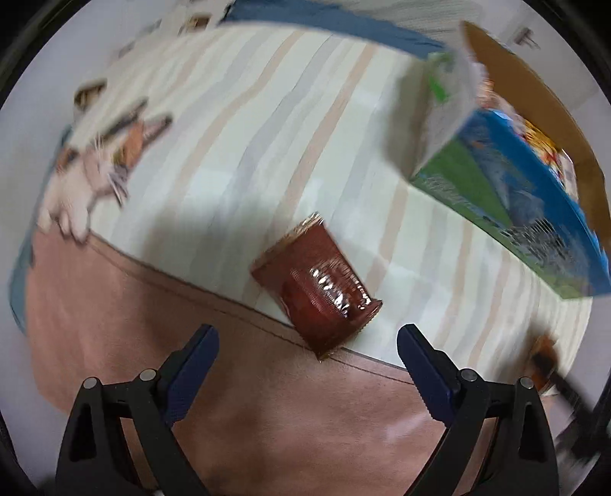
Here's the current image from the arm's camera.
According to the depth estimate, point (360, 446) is 17 centimeters from the camera.
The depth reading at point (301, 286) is 16 centimeters.
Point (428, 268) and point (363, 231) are 6 centimeters apart.
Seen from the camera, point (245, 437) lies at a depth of 16 centimeters.
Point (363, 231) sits 17 centimeters from the camera.
